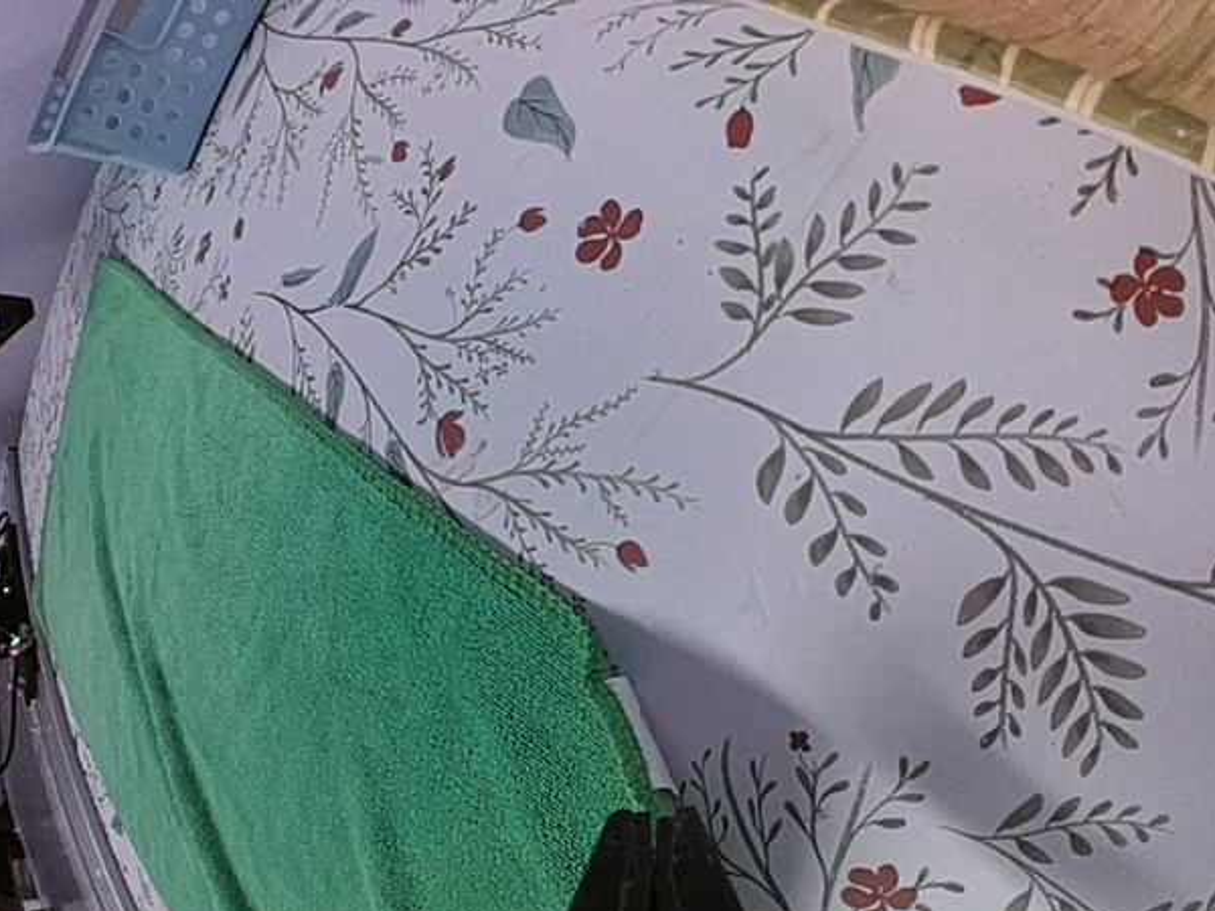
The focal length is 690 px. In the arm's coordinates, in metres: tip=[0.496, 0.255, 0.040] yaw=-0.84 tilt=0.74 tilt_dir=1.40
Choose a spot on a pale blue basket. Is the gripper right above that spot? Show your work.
Pale blue basket: at (146, 65)
Going straight down, the gripper lands at: (652, 834)
Offset right in the picture ≈ -0.271 m
Offset up in the picture ≈ 0.283 m
Picture right, in the arm's axes = (cos(yaw), sin(yaw)) = (cos(-0.84), sin(-0.84)) = (0.667, -0.745)
Picture up, in the arm's axes = (-sin(yaw), cos(yaw)) = (0.745, 0.667)
Move = offset right × picture right + offset up × picture up = -0.271 × (0.667, -0.745) + 0.283 × (0.745, 0.667) = (0.030, 0.391) m
Goal = tip + move = (0.496, 0.255) + (0.030, 0.391) = (0.526, 0.646) m
Distance to move = √(0.030² + 0.391²) = 0.392 m
Lined up (within 0.02 m)? 0.392 ≥ 0.02, so no
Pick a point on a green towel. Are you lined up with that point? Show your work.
Green towel: at (359, 737)
Going straight down, the gripper lands at: (652, 834)
Offset right in the picture ≈ -0.108 m
Offset up in the picture ≈ -0.007 m (measured parallel to the ground, though from here the point appears above the landing spot)
Picture right, in the arm's axes = (cos(yaw), sin(yaw)) = (cos(-0.84), sin(-0.84)) = (0.667, -0.745)
Picture up, in the arm's axes = (-sin(yaw), cos(yaw)) = (0.745, 0.667)
Move = offset right × picture right + offset up × picture up = -0.108 × (0.667, -0.745) + (-0.007) × (0.745, 0.667) = (-0.077, 0.076) m
Goal = tip + move = (0.496, 0.255) + (-0.077, 0.076) = (0.419, 0.331) m
Distance to move = √((-0.077)² + 0.076²) = 0.108 m
Lined up (within 0.02 m)? 0.108 ≥ 0.02, so no
